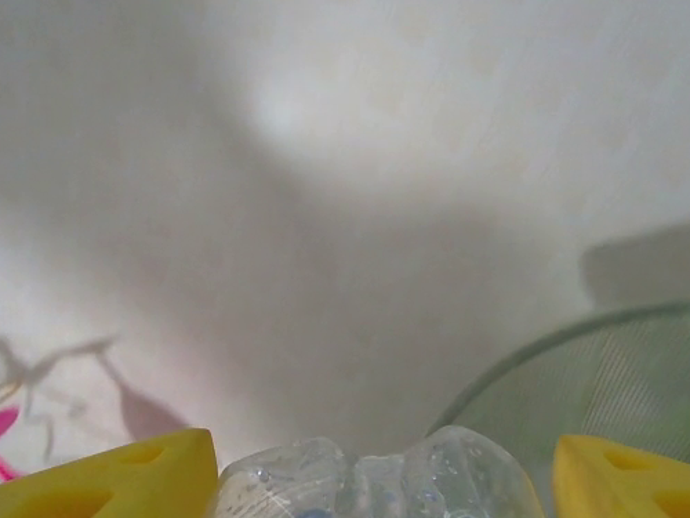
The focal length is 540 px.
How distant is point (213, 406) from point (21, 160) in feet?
0.927

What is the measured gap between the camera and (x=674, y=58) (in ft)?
0.992

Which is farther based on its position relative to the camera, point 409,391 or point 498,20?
point 409,391

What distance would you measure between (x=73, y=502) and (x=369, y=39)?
1.059ft

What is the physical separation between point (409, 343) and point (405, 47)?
234 mm

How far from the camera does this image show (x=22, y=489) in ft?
0.237

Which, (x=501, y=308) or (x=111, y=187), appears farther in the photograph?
(x=111, y=187)

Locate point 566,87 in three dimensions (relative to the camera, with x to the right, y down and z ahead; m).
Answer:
(0.137, -0.106, 0.326)

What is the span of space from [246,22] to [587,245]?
27.6 centimetres

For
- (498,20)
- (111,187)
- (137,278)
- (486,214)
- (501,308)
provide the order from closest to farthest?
(498,20)
(486,214)
(501,308)
(111,187)
(137,278)

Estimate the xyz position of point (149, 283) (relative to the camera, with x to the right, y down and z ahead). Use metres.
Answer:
(-0.173, 0.022, 0.496)

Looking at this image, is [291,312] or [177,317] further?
[177,317]

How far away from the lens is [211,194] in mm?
430

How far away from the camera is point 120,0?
1.221 ft

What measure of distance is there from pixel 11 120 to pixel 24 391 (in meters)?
0.332

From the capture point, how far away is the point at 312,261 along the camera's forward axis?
43.8 cm

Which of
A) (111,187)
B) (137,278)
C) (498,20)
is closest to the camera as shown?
(498,20)

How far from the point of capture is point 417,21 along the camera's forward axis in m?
0.330

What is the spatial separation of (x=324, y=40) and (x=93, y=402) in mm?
471

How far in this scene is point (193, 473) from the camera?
0.085 meters

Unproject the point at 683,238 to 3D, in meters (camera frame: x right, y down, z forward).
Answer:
(0.230, -0.014, 0.352)

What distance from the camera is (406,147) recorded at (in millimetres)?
371

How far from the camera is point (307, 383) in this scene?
0.506 metres
